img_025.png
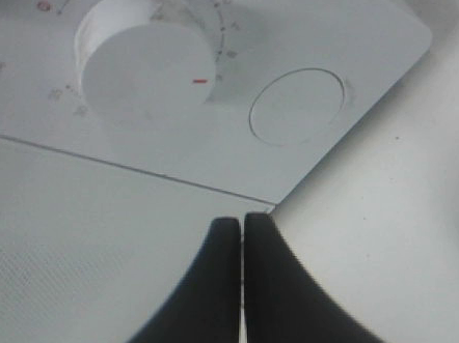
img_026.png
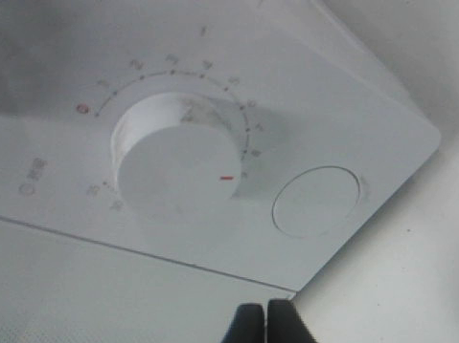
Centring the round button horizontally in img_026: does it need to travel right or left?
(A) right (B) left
B
